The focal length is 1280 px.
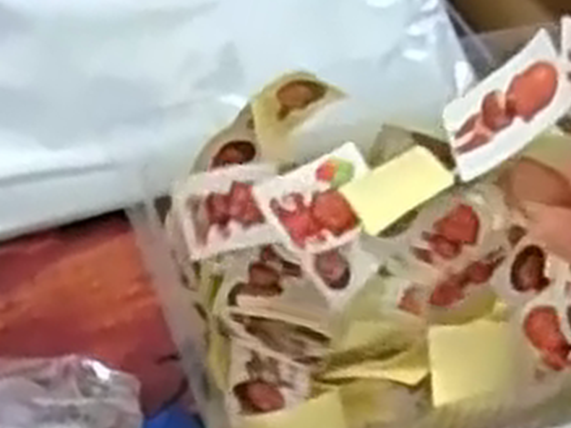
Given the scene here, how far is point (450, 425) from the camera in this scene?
0.472 meters

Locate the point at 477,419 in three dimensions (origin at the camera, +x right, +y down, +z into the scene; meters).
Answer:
(0.066, 0.071, 0.474)

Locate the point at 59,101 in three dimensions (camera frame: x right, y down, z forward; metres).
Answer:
(-0.102, -0.051, 0.572)

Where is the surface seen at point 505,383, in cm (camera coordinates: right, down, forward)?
(7.9, 6.1, 49.0)

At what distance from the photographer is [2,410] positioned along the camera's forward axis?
44.3 cm

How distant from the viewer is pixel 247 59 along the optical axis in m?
0.598

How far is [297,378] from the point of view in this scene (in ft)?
1.542

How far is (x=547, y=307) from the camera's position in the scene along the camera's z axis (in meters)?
0.498

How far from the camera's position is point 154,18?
61.3cm

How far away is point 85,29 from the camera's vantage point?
0.604 m

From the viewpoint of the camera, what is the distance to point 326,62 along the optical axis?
593mm

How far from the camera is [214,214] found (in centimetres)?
45.9
